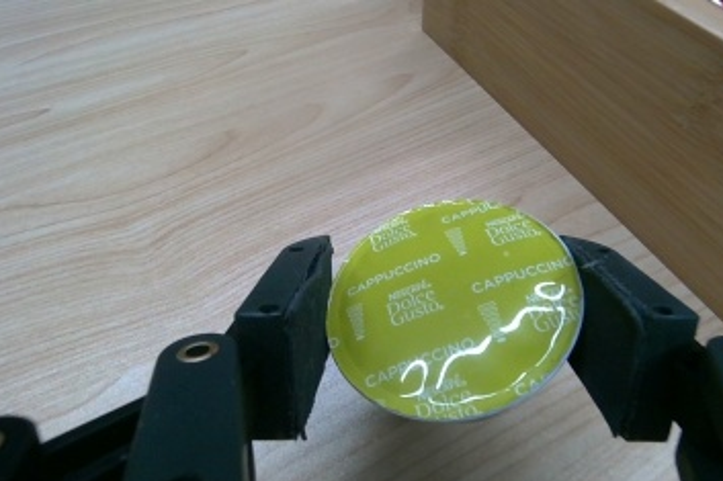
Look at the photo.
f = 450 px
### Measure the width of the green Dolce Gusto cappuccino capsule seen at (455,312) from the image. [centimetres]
4.5 cm

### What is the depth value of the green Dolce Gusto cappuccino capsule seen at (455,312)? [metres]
0.076 m

